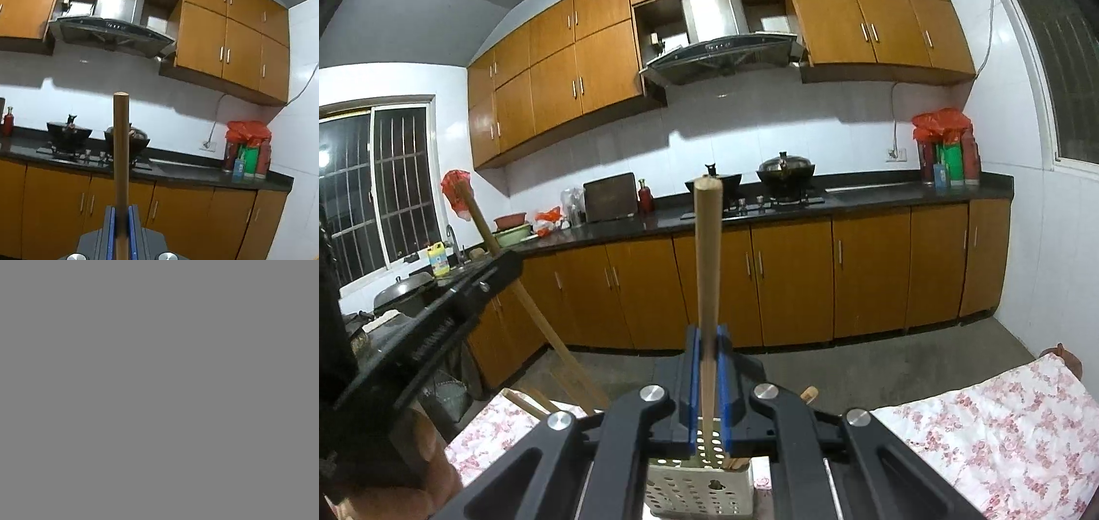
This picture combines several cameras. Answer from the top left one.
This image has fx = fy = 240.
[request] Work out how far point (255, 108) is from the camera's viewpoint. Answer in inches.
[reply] 91 in.
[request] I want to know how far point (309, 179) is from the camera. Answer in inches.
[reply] 63 in.
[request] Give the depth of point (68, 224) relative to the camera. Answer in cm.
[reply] 127 cm.
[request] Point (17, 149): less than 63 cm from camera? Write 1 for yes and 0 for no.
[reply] 0
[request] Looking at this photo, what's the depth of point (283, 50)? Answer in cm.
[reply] 197 cm.
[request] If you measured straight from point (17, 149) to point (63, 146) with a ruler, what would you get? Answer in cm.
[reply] 31 cm.
